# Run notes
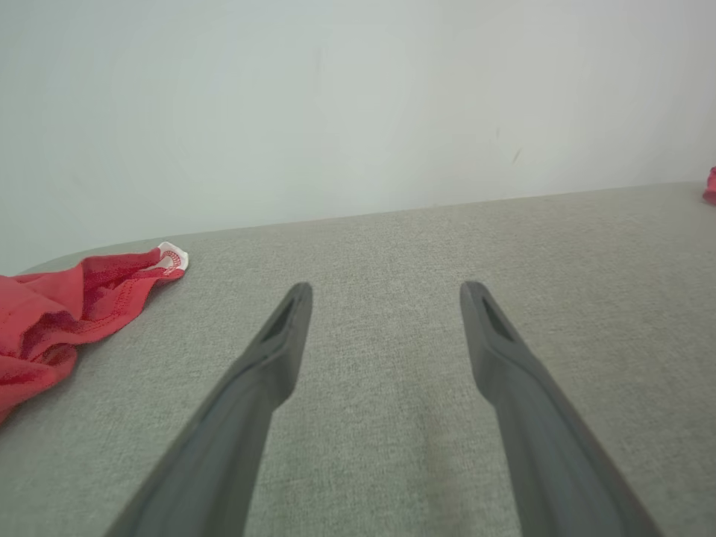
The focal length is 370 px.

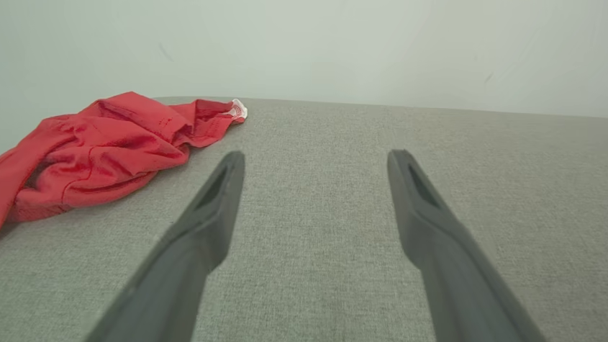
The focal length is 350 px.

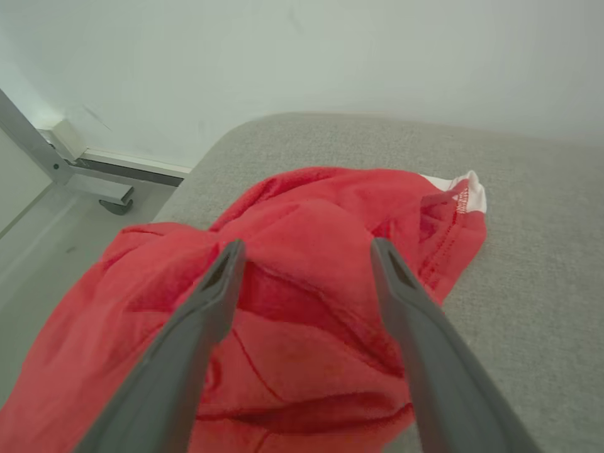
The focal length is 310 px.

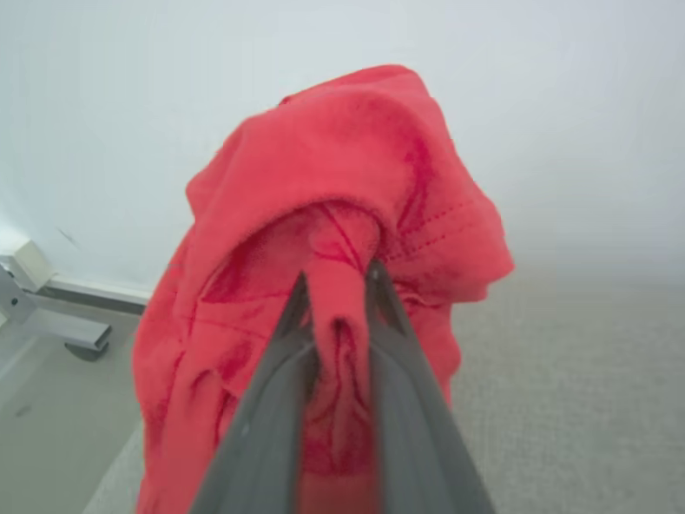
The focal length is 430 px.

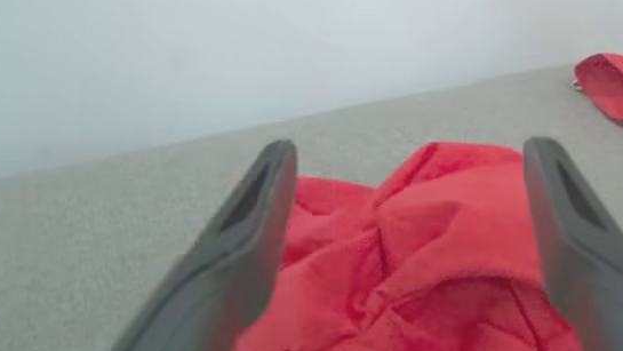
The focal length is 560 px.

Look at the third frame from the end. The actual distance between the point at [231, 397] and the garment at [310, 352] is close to 3 cm.
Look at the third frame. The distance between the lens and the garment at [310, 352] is 11 cm.
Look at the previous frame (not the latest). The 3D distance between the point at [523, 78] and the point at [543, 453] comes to 29 cm.
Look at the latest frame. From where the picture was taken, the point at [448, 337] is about 17 cm away.
